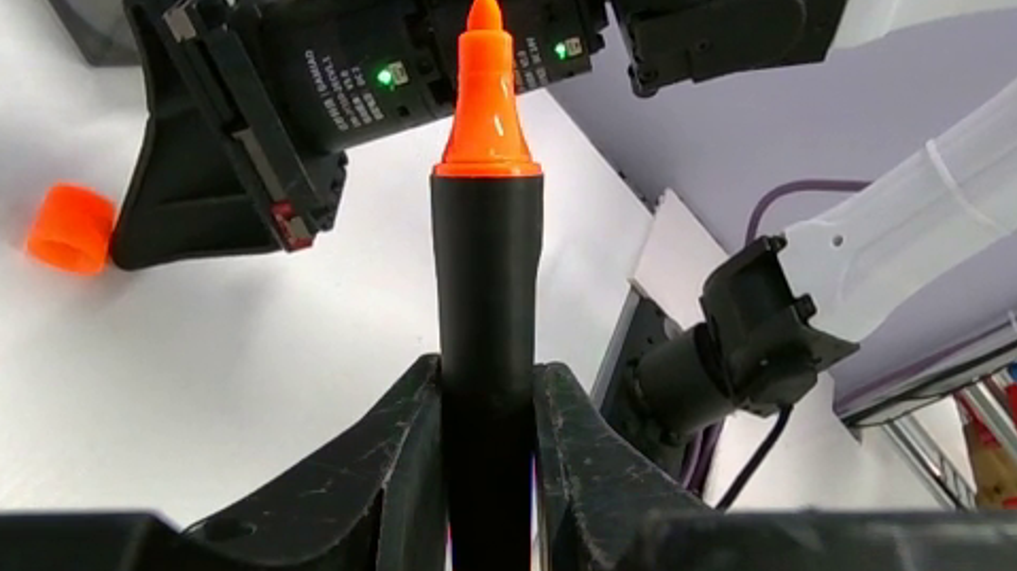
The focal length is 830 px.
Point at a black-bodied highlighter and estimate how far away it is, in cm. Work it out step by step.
Position in the image: (485, 313)
Edge pixels: (440, 319), (533, 319)
Size in the image = 533 - 440 = 93 px
True size ≈ 1.4 cm
Distance from the camera = focal length × true size / size in the image = 830 × 1.4 / 93 = 12.5 cm
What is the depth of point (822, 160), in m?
0.76
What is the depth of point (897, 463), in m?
0.90
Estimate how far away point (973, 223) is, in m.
0.41
